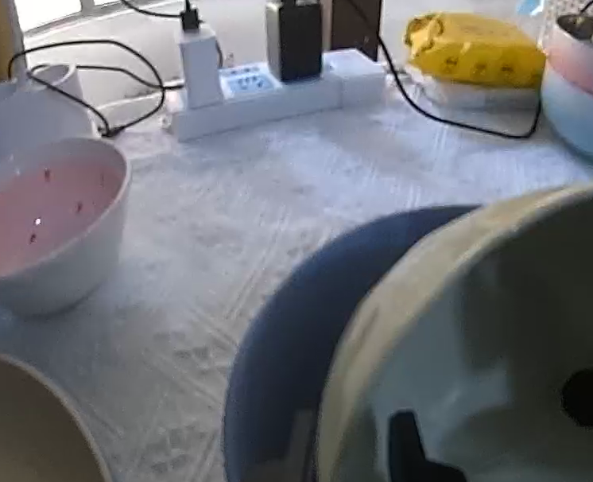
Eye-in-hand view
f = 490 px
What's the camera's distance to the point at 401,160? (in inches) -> 13.7
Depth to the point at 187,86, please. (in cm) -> 35.9
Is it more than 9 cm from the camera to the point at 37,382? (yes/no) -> Yes.
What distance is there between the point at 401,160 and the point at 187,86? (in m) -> 0.172
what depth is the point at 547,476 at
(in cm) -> 13.1
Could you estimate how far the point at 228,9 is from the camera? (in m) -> 1.751
